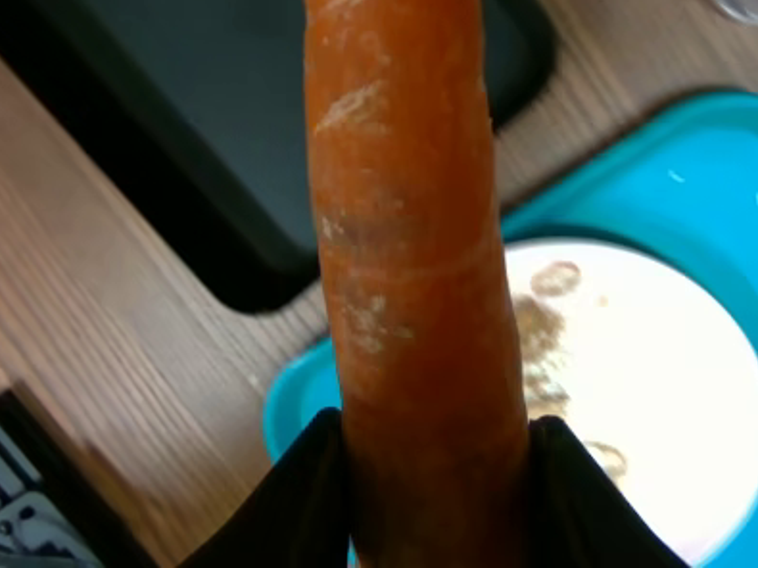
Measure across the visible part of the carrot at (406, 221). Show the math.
Real span: about 2.5 cm
Endpoints: (317, 231), (496, 212)
Span in the image = sqrt((496 - 317)^2 + (231 - 212)^2) = 180 px
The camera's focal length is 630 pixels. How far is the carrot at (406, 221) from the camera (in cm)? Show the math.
Distance from the camera = focal length * real span / span in the image = 630 * 2.5 / 180 = 8.8 cm
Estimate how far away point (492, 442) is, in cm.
8.2
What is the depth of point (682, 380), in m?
0.29
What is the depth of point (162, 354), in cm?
33.2
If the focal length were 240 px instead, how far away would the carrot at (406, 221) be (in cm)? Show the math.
Distance from the camera = focal length * real span / span in the image = 240 * 2.5 / 180 = 3.3 cm
